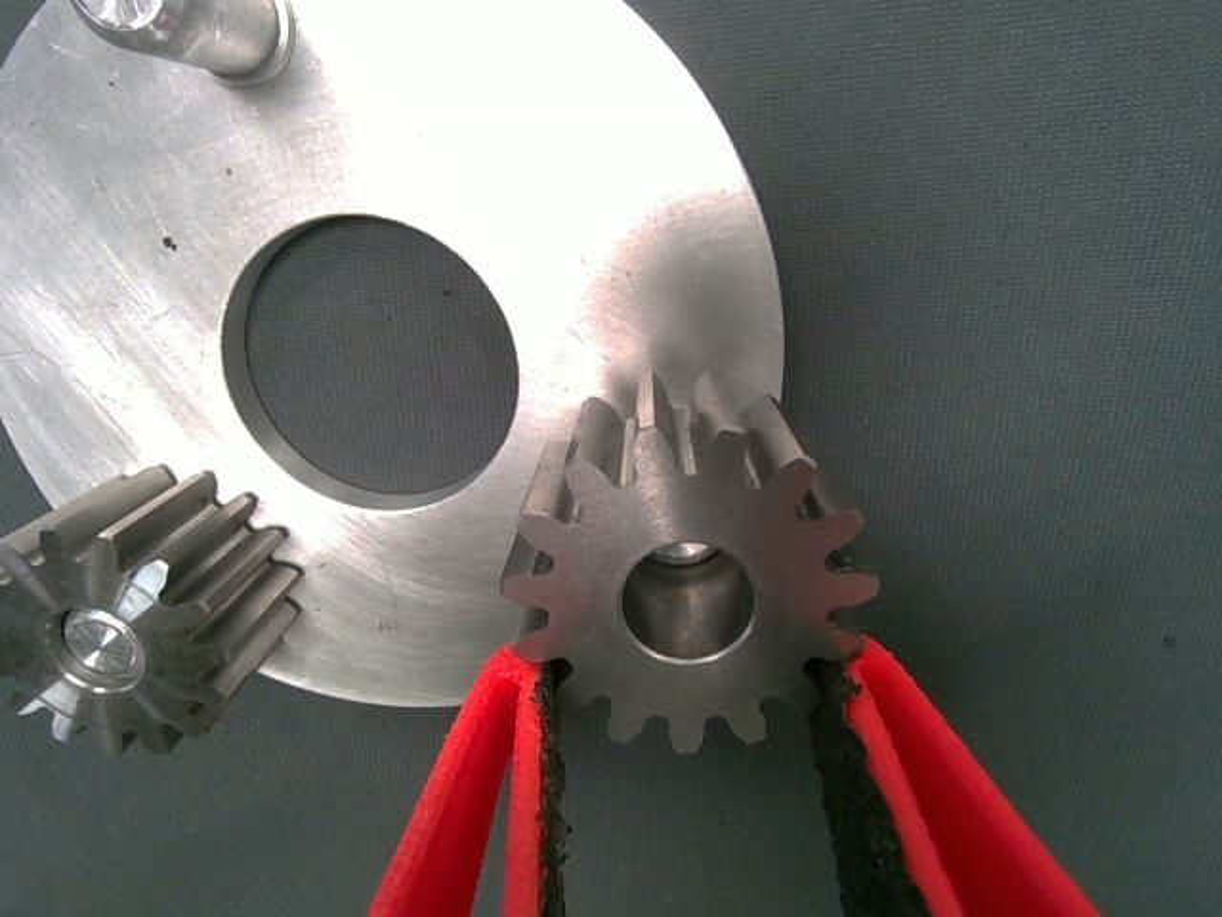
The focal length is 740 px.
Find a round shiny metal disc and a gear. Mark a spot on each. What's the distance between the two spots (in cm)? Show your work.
Round shiny metal disc: at (531, 132), depth ~ 10.8 cm
Gear: at (680, 568), depth ~ 9.8 cm
Difference in the image plane ~ 6.6 cm
Depth difference = 10.8 - 9.8 = 1.0 cm
Total distance = sqrt(difference in the image plane**2 + depth difference**2) = sqrt(6.6**2 + 1.0**2) = 6.7 cm
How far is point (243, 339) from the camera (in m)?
0.126
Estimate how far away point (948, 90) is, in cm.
11.0
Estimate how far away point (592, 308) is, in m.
0.117
